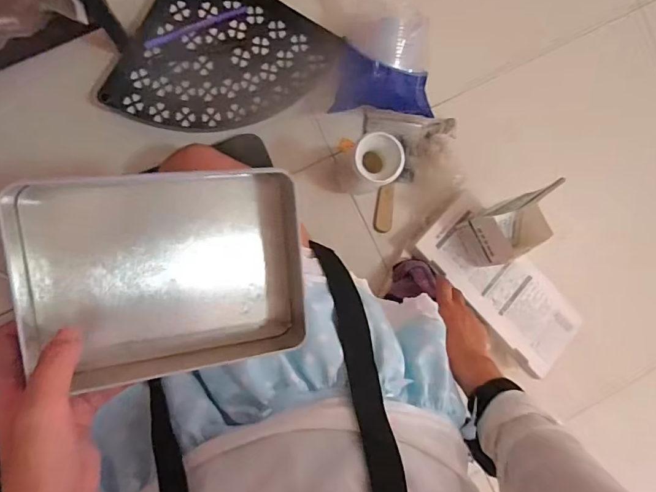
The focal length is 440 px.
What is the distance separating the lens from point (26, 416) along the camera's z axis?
240 millimetres

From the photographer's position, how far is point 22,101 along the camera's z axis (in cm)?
59.2

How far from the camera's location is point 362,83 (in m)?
0.67

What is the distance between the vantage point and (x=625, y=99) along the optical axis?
0.80m

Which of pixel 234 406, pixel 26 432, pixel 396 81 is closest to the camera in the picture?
pixel 26 432

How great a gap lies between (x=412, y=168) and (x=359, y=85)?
149 millimetres

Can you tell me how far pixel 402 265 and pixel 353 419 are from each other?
0.36 m

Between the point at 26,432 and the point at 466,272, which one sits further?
the point at 466,272

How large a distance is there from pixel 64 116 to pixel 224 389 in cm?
48.9

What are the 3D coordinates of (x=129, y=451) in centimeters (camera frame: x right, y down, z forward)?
(-18.2, 18.9, 39.8)

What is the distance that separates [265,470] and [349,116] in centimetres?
51.6

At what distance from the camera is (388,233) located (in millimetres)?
722

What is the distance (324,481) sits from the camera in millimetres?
328

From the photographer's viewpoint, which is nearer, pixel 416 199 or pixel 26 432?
pixel 26 432

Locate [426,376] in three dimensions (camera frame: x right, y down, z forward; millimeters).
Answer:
(101, 133, 444)

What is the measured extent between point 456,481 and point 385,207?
0.43 m

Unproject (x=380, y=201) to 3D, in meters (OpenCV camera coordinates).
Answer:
(0.086, -0.072, 0.716)

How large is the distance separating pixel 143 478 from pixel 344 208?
469 millimetres

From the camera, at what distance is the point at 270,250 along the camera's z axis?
0.35 meters

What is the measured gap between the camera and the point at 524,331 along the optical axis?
2.308 feet

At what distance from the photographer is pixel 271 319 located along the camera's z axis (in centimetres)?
34.9

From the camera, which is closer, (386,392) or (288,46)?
(386,392)

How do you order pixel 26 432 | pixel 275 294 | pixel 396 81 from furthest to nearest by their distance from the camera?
1. pixel 396 81
2. pixel 275 294
3. pixel 26 432
